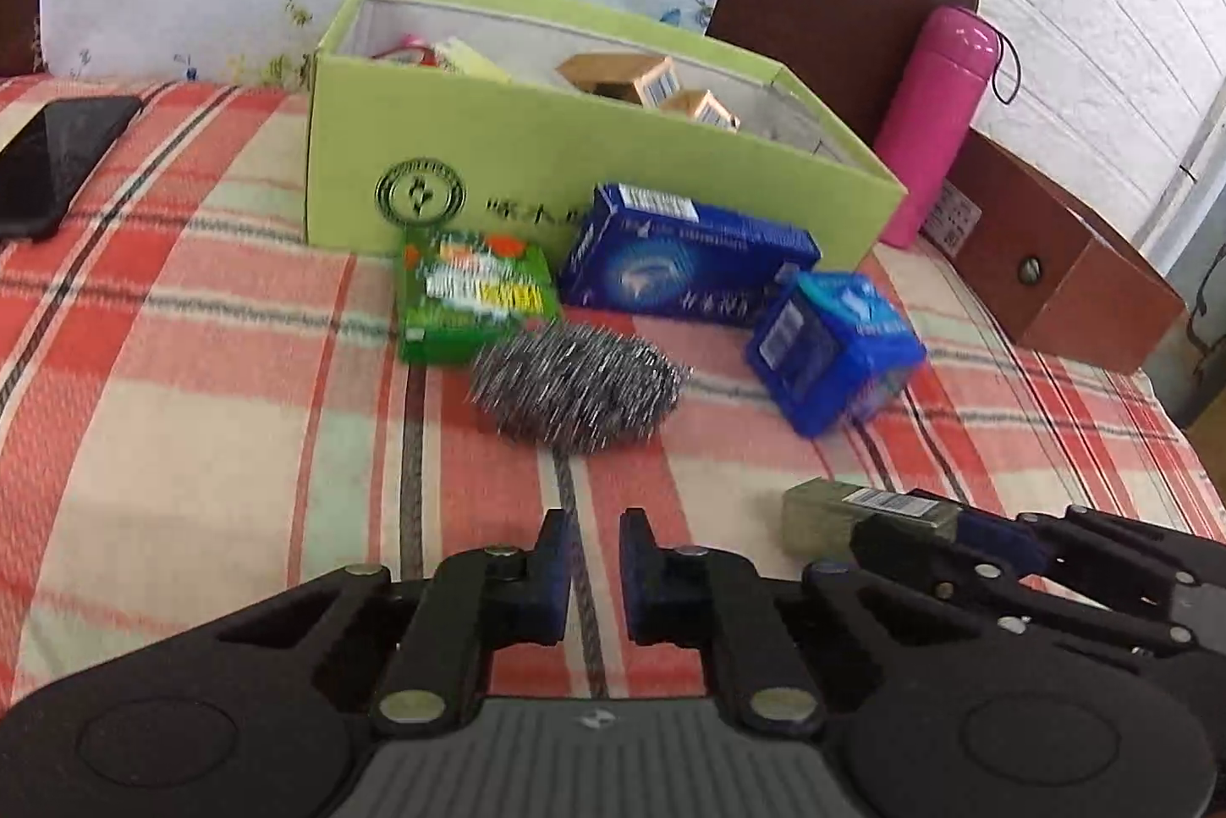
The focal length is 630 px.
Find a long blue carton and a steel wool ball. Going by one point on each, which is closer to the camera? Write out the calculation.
Long blue carton: pixel (690, 263), depth ~ 26.3 cm
Steel wool ball: pixel (576, 386), depth ~ 19.5 cm
Depths: 19.5 < 26.3
Closer: steel wool ball
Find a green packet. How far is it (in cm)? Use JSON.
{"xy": [479, 289], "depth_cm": 23.0}
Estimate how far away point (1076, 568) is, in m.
0.16
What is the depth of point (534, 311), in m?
0.23
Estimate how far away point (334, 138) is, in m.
0.21
